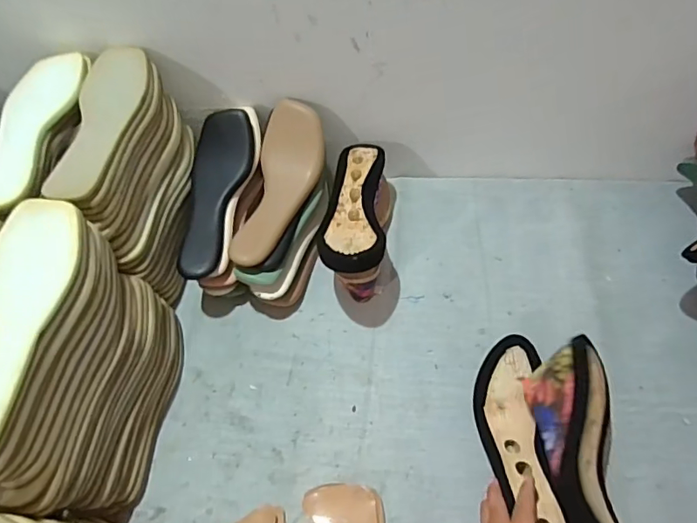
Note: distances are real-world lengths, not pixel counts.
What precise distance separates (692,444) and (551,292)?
0.733 feet

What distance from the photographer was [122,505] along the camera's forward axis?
1.878 feet

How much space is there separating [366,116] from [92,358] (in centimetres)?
45.1

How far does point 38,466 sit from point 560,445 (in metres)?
0.46

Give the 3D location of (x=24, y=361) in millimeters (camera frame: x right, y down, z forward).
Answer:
(-264, 81, 425)

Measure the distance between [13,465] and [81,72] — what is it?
455 millimetres

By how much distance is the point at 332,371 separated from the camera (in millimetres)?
638

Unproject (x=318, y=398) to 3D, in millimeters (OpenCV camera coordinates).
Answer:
(-35, 168, 624)

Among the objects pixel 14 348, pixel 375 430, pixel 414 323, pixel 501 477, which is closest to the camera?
pixel 14 348

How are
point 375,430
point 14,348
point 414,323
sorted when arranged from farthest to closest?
point 414,323, point 375,430, point 14,348

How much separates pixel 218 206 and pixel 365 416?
0.33 m

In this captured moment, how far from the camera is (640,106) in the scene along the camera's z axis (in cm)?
64.7

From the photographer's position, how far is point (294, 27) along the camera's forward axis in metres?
0.58

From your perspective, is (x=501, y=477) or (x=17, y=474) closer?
(x=17, y=474)

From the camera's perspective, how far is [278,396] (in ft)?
2.08

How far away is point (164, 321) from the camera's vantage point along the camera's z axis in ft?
2.04

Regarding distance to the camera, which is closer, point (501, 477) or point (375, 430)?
point (501, 477)

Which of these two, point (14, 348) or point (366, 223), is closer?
point (14, 348)

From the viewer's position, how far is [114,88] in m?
0.60

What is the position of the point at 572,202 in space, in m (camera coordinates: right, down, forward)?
(0.332, -0.088, 0.728)

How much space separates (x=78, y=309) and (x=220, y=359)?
223mm

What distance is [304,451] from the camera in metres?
0.59

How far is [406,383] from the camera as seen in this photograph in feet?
2.03
